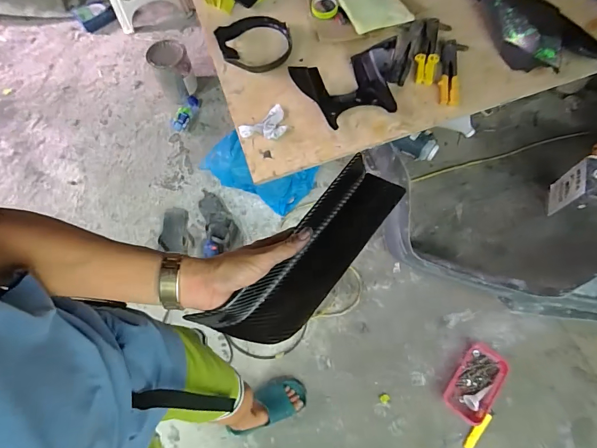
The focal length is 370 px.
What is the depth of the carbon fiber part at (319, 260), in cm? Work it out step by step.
Edges: (225, 335), (390, 181)
True size across the view ≈ 26.3 cm
Size in the image = √((390 - 225)² + (335 - 181)²) = 226 px
Depth = focal length × true size / size in the image = 370 × 26.3 / 226 = 43.1 cm
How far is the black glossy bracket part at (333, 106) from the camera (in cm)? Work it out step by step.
Edges: (289, 73), (396, 42)
True size across the view ≈ 33.2 cm
Size in the image = √((396 - 289)² + (73 - 42)²) = 111 px
Depth = focal length × true size / size in the image = 370 × 33.2 / 111 = 110.7 cm
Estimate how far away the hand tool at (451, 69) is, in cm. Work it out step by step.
Edges: (454, 40), (449, 105)
True size across the view ≈ 20.3 cm
Size in the image = √((454 - 449)² + (105 - 40)²) = 65 px
Depth = focal length × true size / size in the image = 370 × 20.3 / 65 = 115.6 cm
